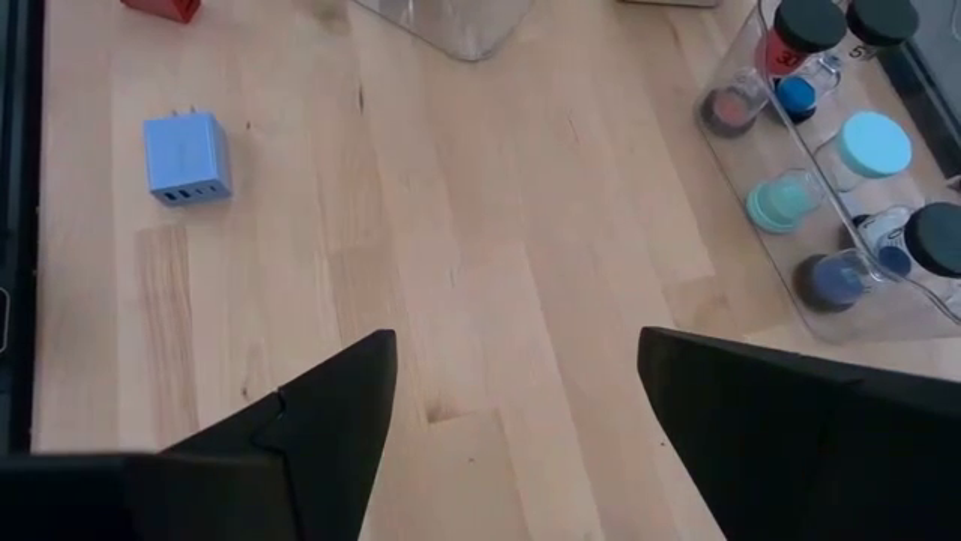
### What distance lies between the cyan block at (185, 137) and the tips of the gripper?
It's 32.6 cm.

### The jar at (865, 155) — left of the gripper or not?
no

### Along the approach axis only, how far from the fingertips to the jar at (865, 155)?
The jar at (865, 155) is 20.6 cm ahead.

